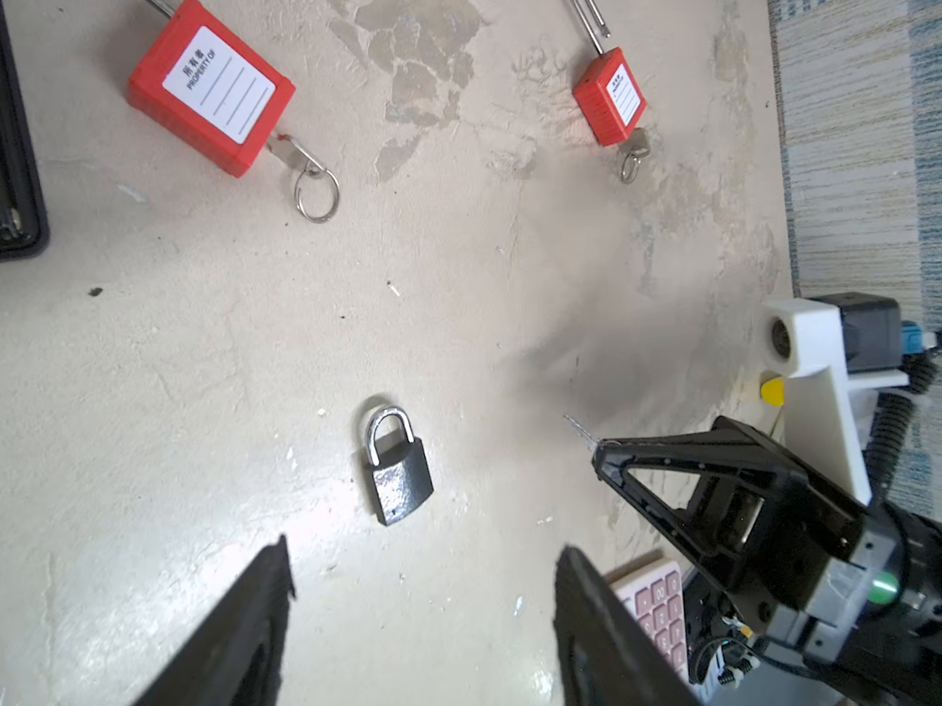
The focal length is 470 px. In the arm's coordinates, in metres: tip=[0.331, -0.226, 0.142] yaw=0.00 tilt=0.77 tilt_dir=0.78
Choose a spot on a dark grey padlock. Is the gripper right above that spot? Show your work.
Dark grey padlock: at (401, 475)
Where the gripper would land: (244, 448)
Gap right in the picture ≈ 0.071 m
Gap up in the picture ≈ -0.020 m
Picture right, in the arm's axes = (cos(yaw), sin(yaw)) = (cos(0.00), sin(0.00)) = (1.000, 0.000)
Picture up, in the arm's axes = (-sin(yaw), cos(yaw)) = (0.000, 1.000)
Move = gap right × picture right + gap up × picture up = 0.071 × (1.000, 0.000) + (-0.020) × (0.000, 1.000) = (0.071, -0.020) m
New position = tip + move = (0.331, -0.226) + (0.071, -0.020) = (0.402, -0.246) m
Distance to move = √(0.071² + (-0.020)²) = 0.074 m
Lined up (within 0.02 m)? 0.074 ≥ 0.02, so no
